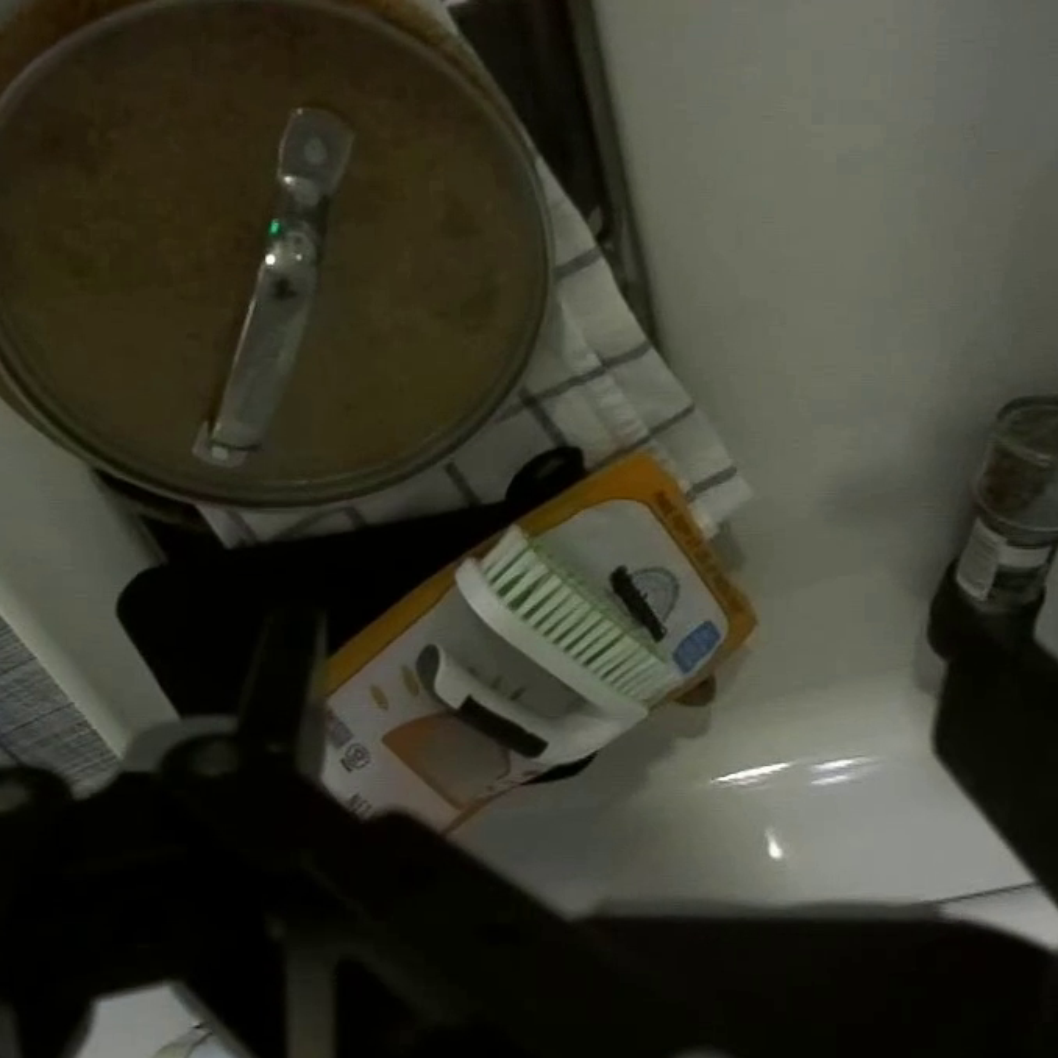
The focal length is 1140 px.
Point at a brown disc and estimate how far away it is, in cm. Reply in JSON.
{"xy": [110, 114], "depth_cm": 28.4}
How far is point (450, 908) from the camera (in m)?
0.09
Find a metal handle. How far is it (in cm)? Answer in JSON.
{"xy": [319, 138], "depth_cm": 28.6}
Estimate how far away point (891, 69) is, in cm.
34.7
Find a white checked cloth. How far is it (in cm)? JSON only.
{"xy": [603, 400], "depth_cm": 36.8}
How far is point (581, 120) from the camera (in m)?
0.34
